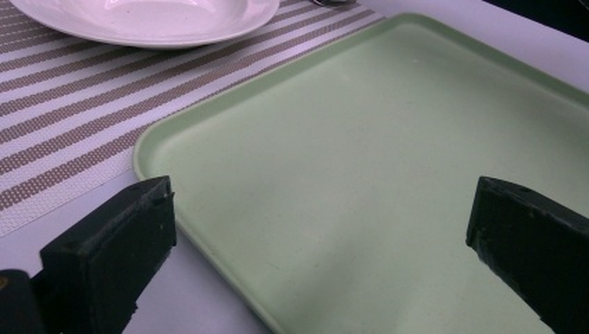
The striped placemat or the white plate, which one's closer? striped placemat
